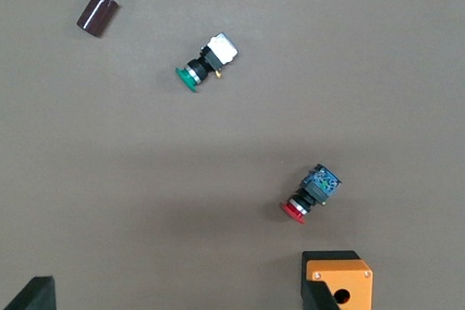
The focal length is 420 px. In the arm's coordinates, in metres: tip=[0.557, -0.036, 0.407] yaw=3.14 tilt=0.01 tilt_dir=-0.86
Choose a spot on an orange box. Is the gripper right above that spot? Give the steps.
Orange box: pixel (343, 282)
Where the gripper would land: (201, 146)
Offset right in the picture ≈ 0.178 m
Offset up in the picture ≈ -0.170 m
Picture right, in the arm's axes = (cos(yaw), sin(yaw)) = (cos(3.14), sin(3.14)) = (-1.000, 0.002)
Picture up, in the arm's axes = (-sin(yaw), cos(yaw)) = (-0.002, -1.000)
Move = offset right × picture right + offset up × picture up = 0.178 × (-1.000, 0.002) + (-0.170) × (-0.002, -1.000) = (-0.178, 0.170) m
New position = tip + move = (0.557, -0.036) + (-0.178, 0.170) = (0.379, 0.134) m
Distance to move = √((-0.178)² + 0.170²) = 0.246 m
Lined up (within 0.02 m)? 0.246 ≥ 0.02, so no
